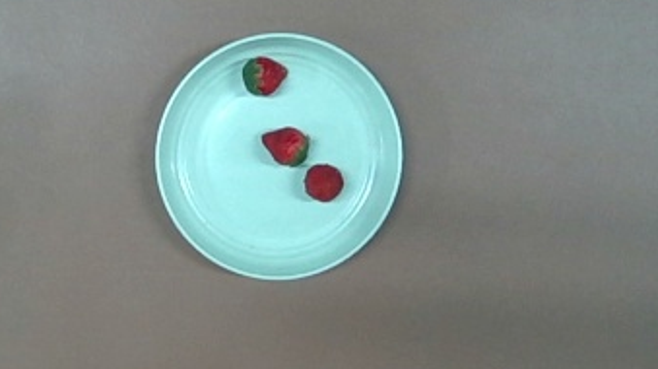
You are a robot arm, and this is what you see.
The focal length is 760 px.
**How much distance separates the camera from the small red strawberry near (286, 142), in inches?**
Approximately 24 in

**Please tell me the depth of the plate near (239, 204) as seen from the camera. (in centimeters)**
Approximately 63 cm

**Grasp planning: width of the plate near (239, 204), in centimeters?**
Approximately 20 cm

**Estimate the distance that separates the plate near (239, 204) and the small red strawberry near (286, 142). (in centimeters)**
Approximately 7 cm

